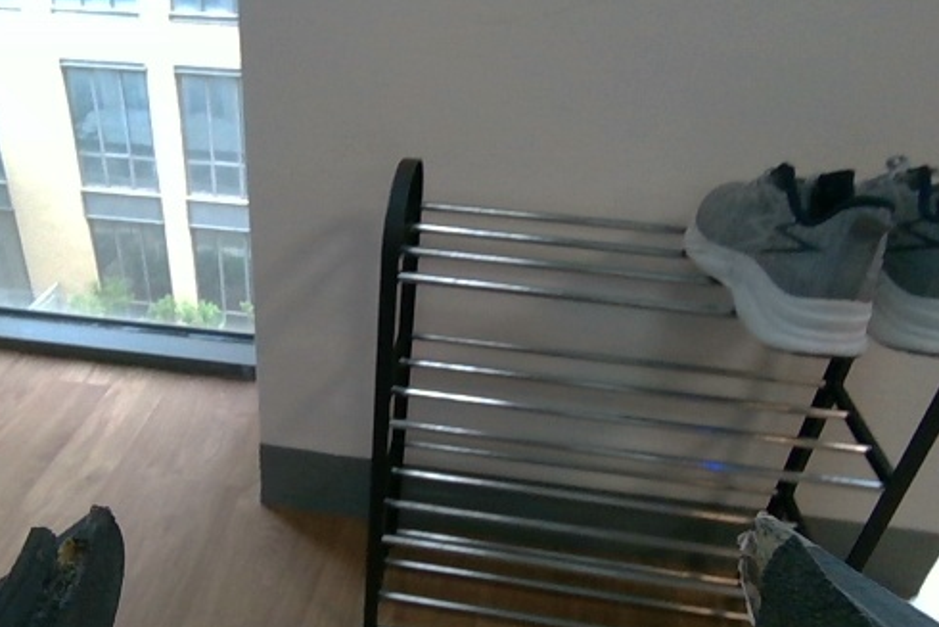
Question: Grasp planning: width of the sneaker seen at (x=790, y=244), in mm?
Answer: 135

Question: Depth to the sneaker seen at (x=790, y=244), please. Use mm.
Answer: 525

